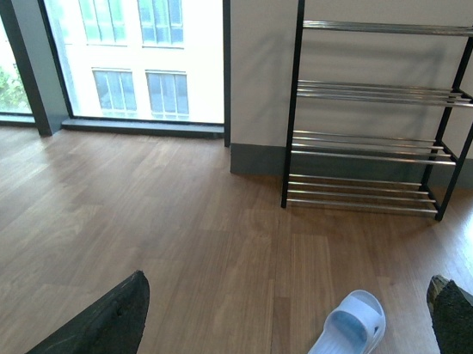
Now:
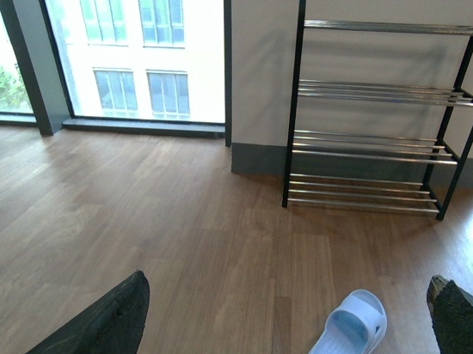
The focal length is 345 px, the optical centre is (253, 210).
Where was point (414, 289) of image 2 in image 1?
[413, 289]
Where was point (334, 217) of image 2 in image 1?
[333, 218]
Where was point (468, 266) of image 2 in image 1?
[466, 267]
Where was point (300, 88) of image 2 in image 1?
[299, 88]
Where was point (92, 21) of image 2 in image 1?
[91, 22]
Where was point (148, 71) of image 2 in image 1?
[147, 71]
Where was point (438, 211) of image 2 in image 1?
[436, 212]
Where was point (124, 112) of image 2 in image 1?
[123, 112]
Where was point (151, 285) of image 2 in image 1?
[151, 285]
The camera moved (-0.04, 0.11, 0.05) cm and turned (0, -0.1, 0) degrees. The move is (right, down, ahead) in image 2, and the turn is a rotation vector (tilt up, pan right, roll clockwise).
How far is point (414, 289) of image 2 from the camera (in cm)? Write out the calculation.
Match in image 1: (413, 289)
Lens distortion: small
Corrected for the turn = (413, 289) rotated by (0, 0.1, 0) degrees = (414, 289)
Parallax in x = 414 - 414 = 0 px, too small to triangulate
Depth by eye ≈ 79.2 cm
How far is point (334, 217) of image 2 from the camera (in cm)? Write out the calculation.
Match in image 1: (333, 218)
Lens distortion: small
Corrected for the turn = (333, 218) rotated by (0, 0.1, 0) degrees = (334, 218)
Parallax in y = 218 - 217 = 1 px, too small to triangulate
Depth by eye ≈ 103.1 cm
